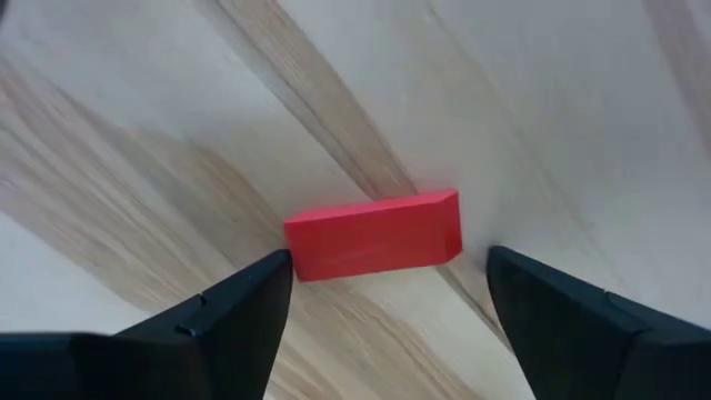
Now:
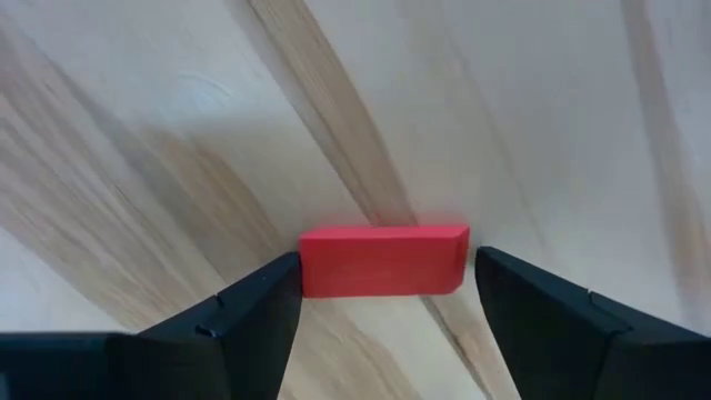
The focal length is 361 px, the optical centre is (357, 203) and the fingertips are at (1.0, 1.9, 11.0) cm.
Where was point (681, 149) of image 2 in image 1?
out of view
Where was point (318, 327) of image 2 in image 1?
[337, 307]
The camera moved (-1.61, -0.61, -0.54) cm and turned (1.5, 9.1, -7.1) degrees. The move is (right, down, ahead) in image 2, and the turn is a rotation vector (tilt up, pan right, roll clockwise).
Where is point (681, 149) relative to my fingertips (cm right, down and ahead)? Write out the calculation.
Match in image 1: out of view, so can't triangulate
Depth by eye ≈ 10.2 cm
Right of the camera = (x − centre x) × depth ÷ focal length = (681 − 357) × 10.2 ÷ 361 = 9.2 cm
Down from the camera = (y − centre y) × depth ÷ focal length = (149 − 203) × 10.2 ÷ 361 = -1.5 cm
From the fingertips = (right, down, depth) − fingertips = (9.2, -1.5, 10.2) − (1.0, 1.9, 11.0) = (8.2, -3.4, -0.8) cm
Is that point where the fingertips would close? no
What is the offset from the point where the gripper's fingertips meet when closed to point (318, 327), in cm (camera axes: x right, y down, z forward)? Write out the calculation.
Match in image 1: (337, 307)
Lens distortion: small
With the camera's turn undone = (337, 307) rotated by (-1.5, -9.1, 7.1) degrees = (264, 313)
Disparity in x = 264 − 318 = -54 px
Pixels from centre = 264 − 357 = -93 px
Depth = (focal length × move right − pixels from centre × move ahead) ÷ disparity = (361 × (-1.61) − (-93) × (-0.54)) ÷ (-54) = (-581.21 − 50.22) ÷ (-54) = -631.43 ÷ (-54) = 11.7 cm
Right of the camera = (x − centre x) × depth ÷ focal length = (318 − 357) × 11.7 ÷ 361 = -1.3 cm
Down from the camera = (y − centre y) × depth ÷ focal length = (327 − 203) × 11.7 ÷ 361 = 4.0 cm
From the fingertips = (right, down, depth) − fingertips = (-1.3, 4.0, 11.7) − (1.0, 1.9, 11.0) = (-2.3, 2.1, 0.7) cm
Is that point where the fingertips would close? no
